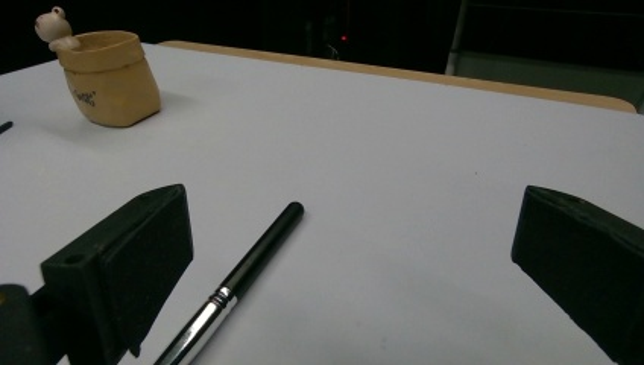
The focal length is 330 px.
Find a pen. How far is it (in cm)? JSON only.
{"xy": [186, 345], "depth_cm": 13.9}
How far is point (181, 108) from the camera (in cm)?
36.5
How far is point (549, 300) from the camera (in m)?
0.162
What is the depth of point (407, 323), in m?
0.155
